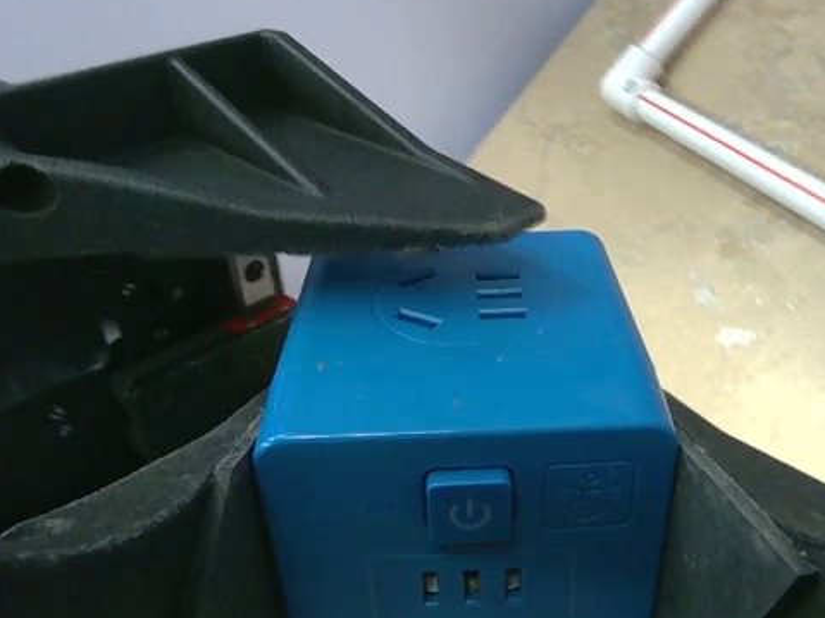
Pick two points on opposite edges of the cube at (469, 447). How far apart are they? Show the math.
Physical size ~ 5.4 cm
Opposite edges: (255, 447), (677, 447)
Apparent size = 677 - 255 = 422 px
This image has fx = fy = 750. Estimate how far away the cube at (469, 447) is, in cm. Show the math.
Depth = focal length * physical size / apparent size = 750 * 5.4 / 422 = 9.6 cm
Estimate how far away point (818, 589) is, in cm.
6.4
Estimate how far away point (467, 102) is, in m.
0.717
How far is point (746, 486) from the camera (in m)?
0.087
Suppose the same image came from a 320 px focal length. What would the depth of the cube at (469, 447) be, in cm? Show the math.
Depth = focal length * physical size / apparent size = 320 * 5.4 / 422 = 4.1 cm
